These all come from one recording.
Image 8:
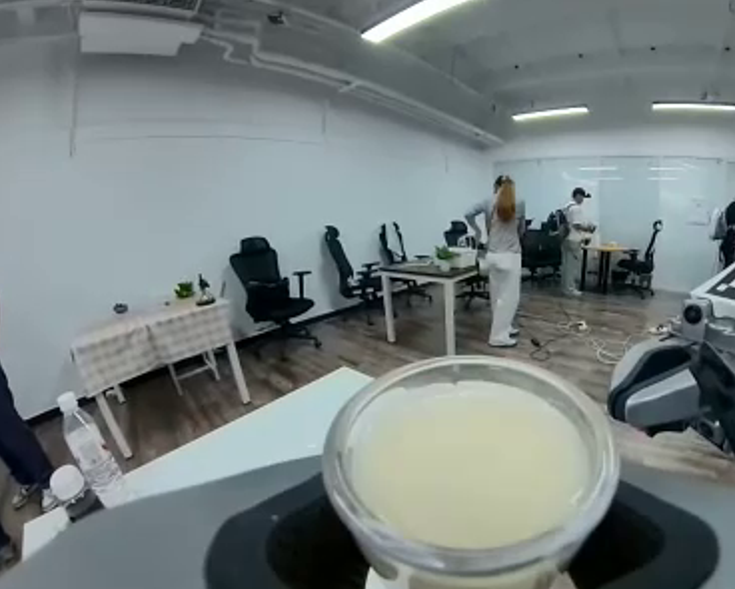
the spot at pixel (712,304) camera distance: 0.5ft
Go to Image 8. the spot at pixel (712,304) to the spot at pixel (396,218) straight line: 14.8ft
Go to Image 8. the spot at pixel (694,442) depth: 2.9ft
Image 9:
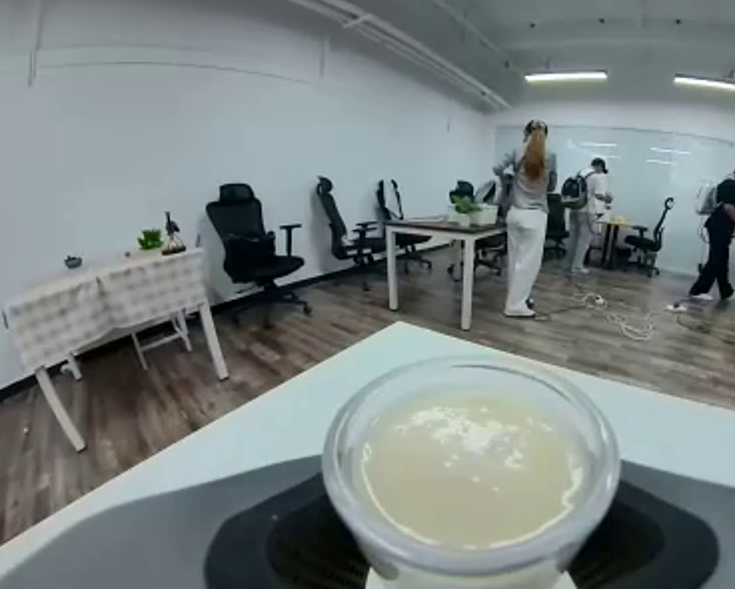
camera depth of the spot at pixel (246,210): 8.8ft
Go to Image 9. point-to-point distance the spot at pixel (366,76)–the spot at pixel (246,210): 7.4ft
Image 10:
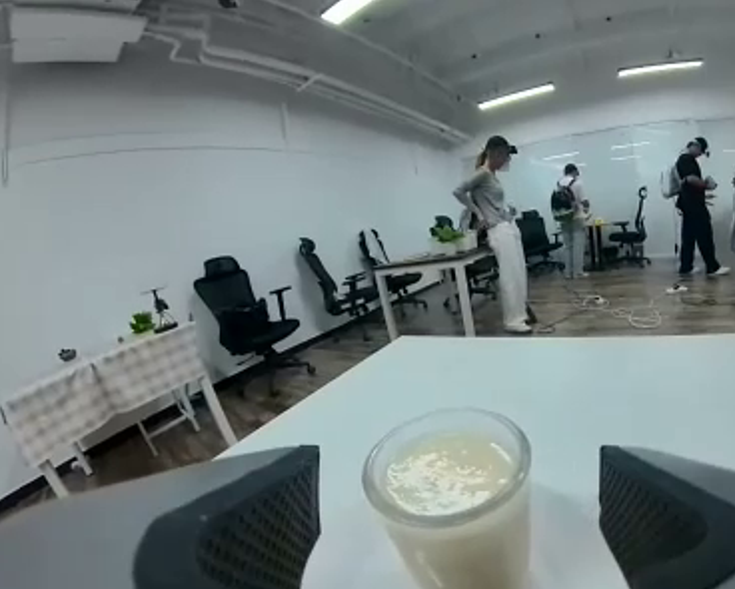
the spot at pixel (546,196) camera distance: 15.3ft
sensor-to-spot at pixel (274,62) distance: 8.2ft
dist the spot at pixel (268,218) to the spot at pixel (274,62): 4.9ft
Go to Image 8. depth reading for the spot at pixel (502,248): 7.7ft
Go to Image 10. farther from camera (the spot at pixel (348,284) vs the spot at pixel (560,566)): the spot at pixel (348,284)
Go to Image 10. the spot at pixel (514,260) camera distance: 7.1ft
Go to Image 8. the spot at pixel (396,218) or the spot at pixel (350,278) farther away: the spot at pixel (396,218)
